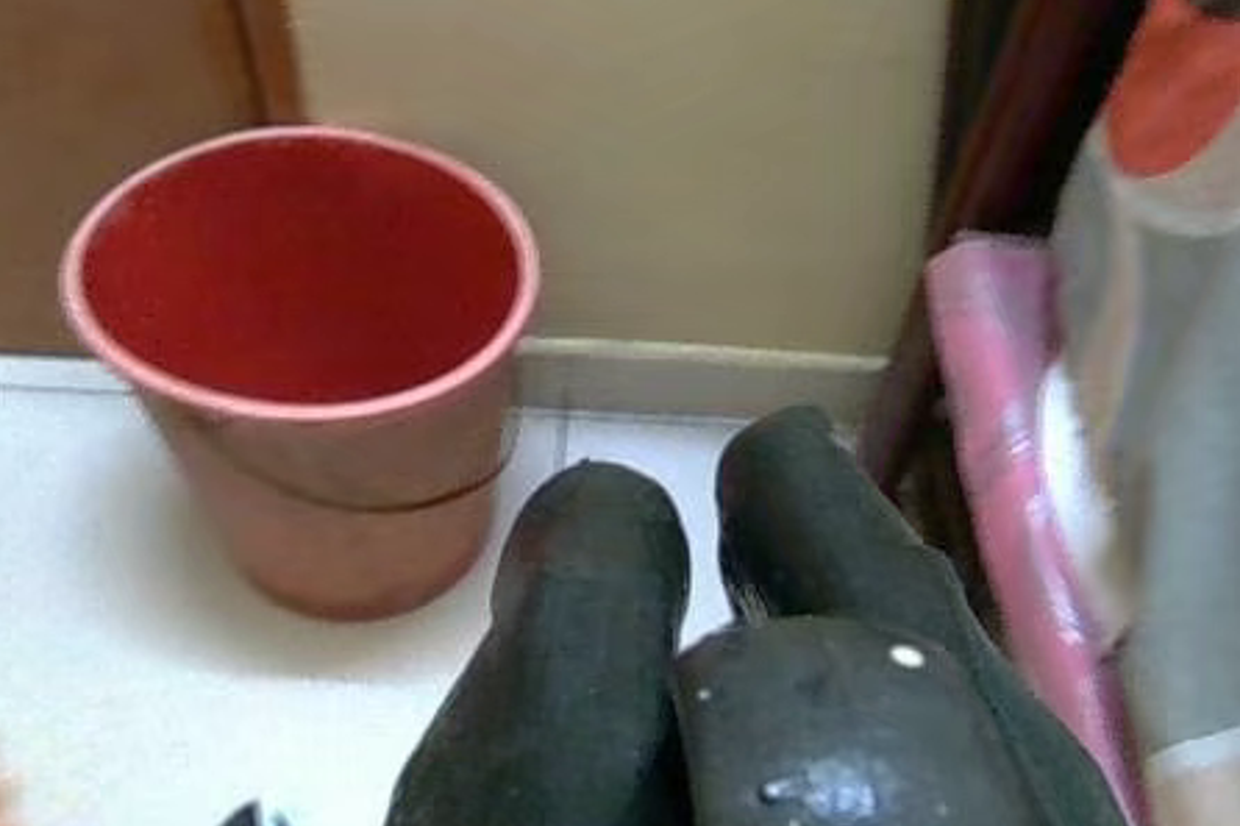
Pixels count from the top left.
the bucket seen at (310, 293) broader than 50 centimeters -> no
